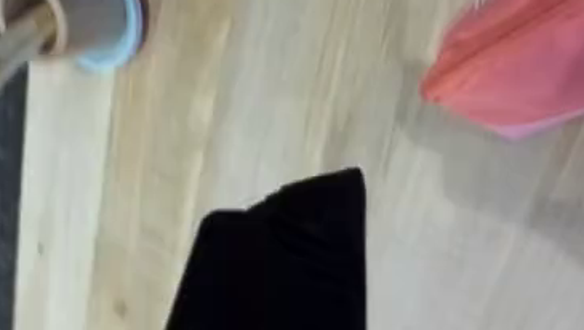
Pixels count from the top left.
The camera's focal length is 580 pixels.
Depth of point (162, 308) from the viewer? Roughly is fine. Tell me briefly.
The estimated depth of point (162, 308) from the camera is 52cm.
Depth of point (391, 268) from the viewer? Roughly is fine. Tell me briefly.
The estimated depth of point (391, 268) from the camera is 40cm.
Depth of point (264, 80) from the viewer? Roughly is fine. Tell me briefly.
The estimated depth of point (264, 80) from the camera is 40cm.
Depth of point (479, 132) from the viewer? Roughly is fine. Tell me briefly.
The estimated depth of point (479, 132) from the camera is 34cm.
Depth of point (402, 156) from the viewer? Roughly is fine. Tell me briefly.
The estimated depth of point (402, 156) from the camera is 37cm.
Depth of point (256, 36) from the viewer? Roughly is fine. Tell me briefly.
The estimated depth of point (256, 36) from the camera is 40cm.
